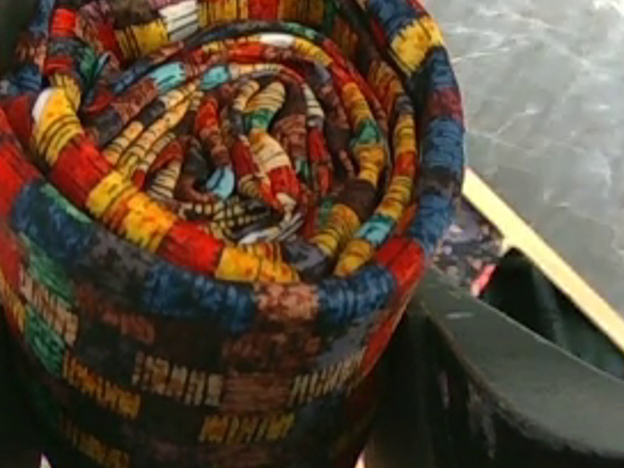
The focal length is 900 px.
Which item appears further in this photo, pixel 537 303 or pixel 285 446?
pixel 537 303

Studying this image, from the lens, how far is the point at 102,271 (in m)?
0.080

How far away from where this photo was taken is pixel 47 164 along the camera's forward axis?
0.291 ft

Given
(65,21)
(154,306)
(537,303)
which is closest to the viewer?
(154,306)

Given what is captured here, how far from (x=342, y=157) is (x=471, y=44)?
24.2cm

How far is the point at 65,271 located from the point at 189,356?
14mm

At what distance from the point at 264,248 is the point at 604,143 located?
0.936ft

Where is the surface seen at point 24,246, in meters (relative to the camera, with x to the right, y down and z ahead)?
(-0.027, 0.001, 0.082)

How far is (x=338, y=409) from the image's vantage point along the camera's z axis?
3.96 inches

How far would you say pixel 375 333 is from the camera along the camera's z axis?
0.303 ft

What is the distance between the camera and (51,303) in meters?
0.086

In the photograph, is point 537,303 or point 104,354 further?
point 537,303

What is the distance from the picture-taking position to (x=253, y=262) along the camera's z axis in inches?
3.29

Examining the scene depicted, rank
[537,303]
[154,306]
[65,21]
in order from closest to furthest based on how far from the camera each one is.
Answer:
[154,306]
[65,21]
[537,303]

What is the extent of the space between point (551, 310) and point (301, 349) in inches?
9.34

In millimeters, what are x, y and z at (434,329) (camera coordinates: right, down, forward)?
(13, 10, 98)

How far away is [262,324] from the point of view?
82 millimetres

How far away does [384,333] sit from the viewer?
95 millimetres

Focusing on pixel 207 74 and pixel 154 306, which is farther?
pixel 207 74

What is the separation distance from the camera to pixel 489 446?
0.241 feet

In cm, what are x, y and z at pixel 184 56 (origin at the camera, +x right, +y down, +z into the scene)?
(-1.7, -2.3, 11.5)

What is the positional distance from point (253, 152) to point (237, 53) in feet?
0.048
